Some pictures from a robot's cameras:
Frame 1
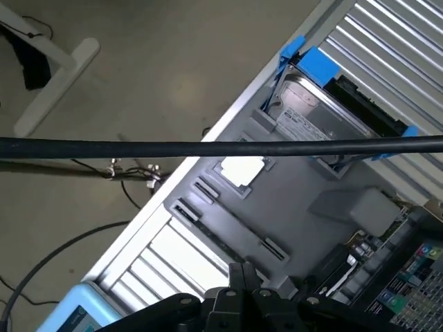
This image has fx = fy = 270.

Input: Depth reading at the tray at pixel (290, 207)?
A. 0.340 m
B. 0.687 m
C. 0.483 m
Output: A.
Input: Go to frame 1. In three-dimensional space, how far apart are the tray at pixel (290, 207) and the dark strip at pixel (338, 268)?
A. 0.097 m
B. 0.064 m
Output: A.
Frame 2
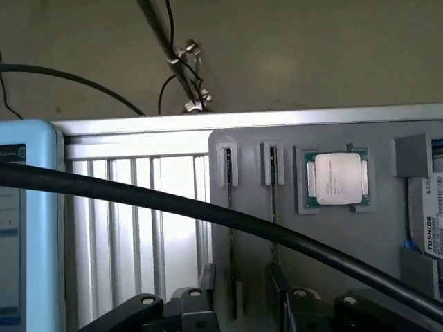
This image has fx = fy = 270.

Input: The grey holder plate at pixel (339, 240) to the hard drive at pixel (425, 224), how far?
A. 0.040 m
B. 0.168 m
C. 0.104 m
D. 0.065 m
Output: D.
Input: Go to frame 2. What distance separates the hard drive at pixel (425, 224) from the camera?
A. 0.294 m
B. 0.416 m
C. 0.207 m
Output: C.
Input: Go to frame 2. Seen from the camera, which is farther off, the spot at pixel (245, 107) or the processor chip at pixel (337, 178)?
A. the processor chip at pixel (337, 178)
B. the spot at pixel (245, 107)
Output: B.
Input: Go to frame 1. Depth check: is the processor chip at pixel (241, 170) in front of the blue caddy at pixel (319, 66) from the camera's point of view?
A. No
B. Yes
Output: A.
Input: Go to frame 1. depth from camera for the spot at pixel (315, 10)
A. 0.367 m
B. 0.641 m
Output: A.
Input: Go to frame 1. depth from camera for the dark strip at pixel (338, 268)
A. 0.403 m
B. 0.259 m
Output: B.
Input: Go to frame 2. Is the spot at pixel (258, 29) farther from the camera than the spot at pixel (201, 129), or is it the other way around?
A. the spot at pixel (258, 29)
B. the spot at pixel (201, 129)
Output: A.
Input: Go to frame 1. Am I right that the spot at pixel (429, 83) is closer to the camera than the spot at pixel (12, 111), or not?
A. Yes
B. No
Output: A.
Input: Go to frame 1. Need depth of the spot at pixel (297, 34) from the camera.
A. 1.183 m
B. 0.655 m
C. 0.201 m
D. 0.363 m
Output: D.
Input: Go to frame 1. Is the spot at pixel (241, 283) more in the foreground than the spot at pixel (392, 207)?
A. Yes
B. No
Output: A.
